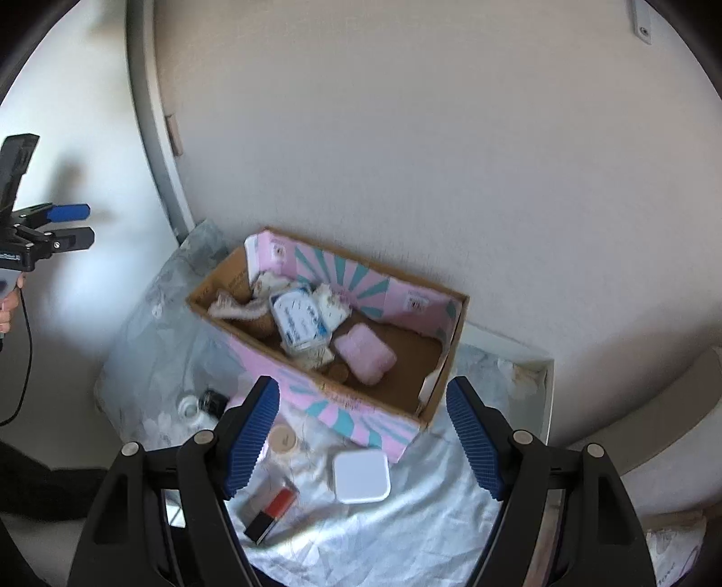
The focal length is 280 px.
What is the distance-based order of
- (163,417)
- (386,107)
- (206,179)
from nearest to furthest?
(386,107) → (163,417) → (206,179)

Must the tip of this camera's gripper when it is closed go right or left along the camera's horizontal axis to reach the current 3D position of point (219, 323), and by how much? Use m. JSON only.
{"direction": "left", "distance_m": 0.157}

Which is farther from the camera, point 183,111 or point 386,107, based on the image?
point 183,111

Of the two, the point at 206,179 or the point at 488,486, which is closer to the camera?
the point at 488,486

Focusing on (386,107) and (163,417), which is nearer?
(386,107)

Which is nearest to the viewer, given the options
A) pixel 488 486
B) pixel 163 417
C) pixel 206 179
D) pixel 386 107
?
pixel 488 486

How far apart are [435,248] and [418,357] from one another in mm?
147

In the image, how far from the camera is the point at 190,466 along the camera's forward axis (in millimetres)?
56

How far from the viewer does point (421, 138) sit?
0.229 metres

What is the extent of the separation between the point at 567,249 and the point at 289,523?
16.34 inches

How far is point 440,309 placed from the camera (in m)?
0.340

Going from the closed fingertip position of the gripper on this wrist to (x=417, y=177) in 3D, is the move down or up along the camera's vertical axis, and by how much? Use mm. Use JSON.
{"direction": "up", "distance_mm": 170}

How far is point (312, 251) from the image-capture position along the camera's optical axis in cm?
37.7

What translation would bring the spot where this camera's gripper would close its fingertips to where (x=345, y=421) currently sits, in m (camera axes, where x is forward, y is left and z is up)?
(0.152, 0.018, -0.088)

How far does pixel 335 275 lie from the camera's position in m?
0.386

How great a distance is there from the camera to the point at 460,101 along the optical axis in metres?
0.181

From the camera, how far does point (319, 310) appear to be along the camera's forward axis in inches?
13.73

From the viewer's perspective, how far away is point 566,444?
1.251ft

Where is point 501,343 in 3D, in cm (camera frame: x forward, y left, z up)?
(35.6, -20.0, -5.4)

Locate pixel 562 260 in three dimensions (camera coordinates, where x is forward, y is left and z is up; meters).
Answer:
(0.233, -0.212, 0.048)

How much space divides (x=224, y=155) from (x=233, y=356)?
0.968 ft

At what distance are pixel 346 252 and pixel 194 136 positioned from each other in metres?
0.325

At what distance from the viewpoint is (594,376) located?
0.292 metres

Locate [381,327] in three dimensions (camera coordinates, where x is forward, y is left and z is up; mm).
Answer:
(399, -29, -30)

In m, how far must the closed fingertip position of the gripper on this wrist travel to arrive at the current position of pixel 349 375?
0.221

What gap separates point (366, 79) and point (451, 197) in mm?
147

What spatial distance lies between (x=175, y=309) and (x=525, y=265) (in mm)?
531
